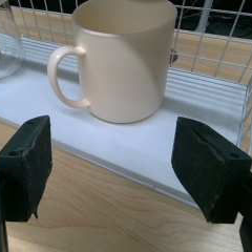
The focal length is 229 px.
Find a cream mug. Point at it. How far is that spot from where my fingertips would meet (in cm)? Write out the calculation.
Where the fingertips would meet: pixel (112, 139), depth ≈ 11.2 cm
Cream mug: pixel (124, 60), depth ≈ 16.9 cm
Forward = object depth - fingertip depth = 16.9 - 11.2 = 5.7 cm
Right of the fingertips ≈ 1.4 cm
Down from the fingertips ≈ -5.5 cm
Distance = √(forward² + right² + down²) = √(5.7² + 1.4² + (-5.5)²) = 8.0 cm
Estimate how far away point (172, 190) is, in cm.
17.7
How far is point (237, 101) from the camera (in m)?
0.228
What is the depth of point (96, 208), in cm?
18.5
